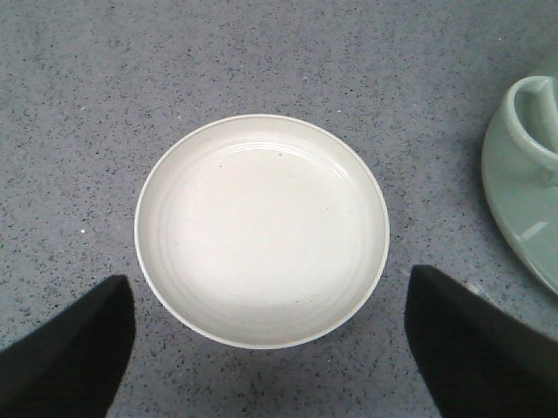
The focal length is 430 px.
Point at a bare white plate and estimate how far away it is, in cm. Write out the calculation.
Location: (262, 231)
Endpoints: (135, 231), (388, 231)
Size in the image = 388 - 135 = 253 px
Physical size ≈ 19.0 cm
Depth = focal length · physical size / size in the image = 430 · 19.0 / 253 = 32.3 cm
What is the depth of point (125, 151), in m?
0.388
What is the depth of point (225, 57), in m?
0.448
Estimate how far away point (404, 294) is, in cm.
33.6
